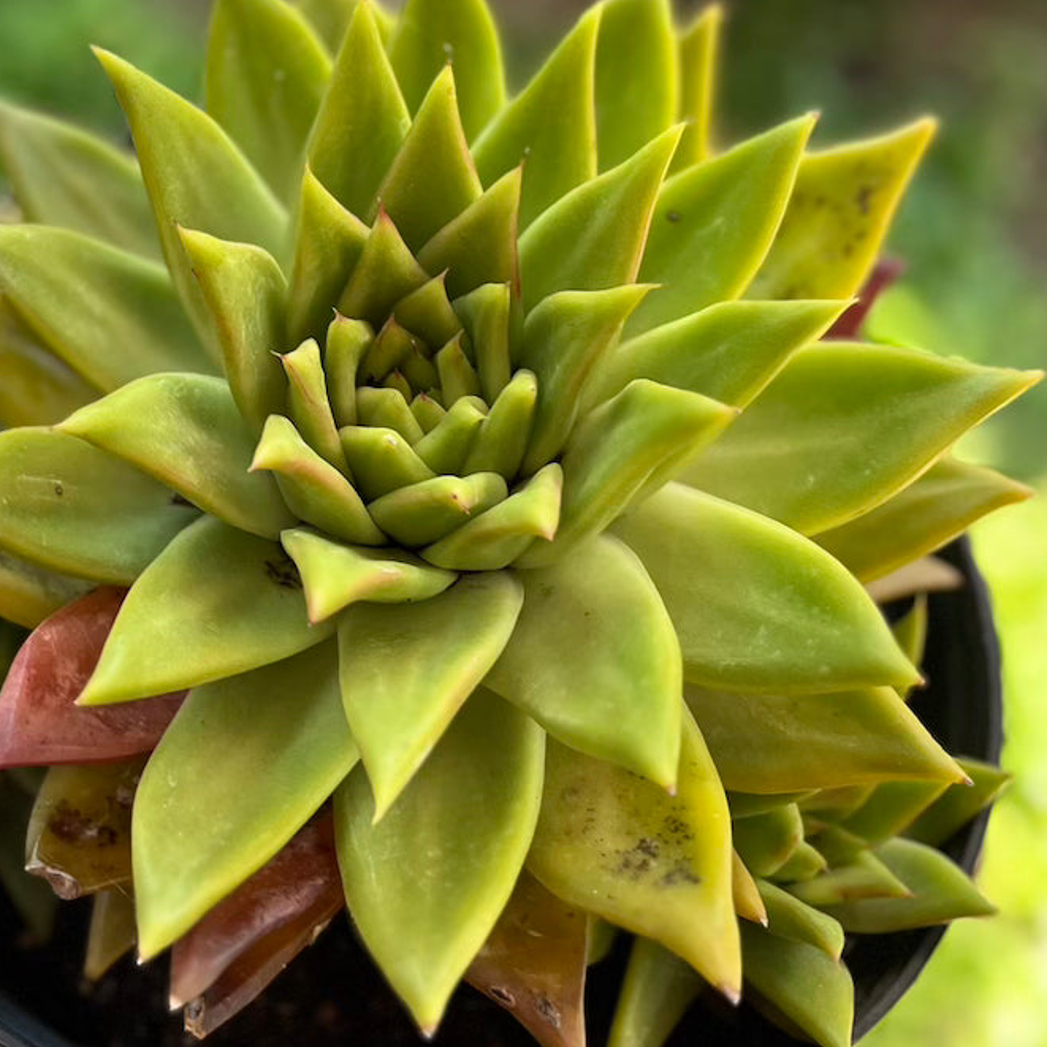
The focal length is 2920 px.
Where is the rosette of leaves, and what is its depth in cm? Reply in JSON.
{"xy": [433, 491], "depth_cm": 38.3}
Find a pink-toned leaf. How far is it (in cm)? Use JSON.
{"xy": [257, 930], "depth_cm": 39.7}
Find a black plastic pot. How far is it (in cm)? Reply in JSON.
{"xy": [328, 1001], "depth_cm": 45.4}
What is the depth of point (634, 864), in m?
0.384
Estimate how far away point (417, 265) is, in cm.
40.8
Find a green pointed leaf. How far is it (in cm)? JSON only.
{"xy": [849, 428], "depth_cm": 40.8}
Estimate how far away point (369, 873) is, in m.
0.384
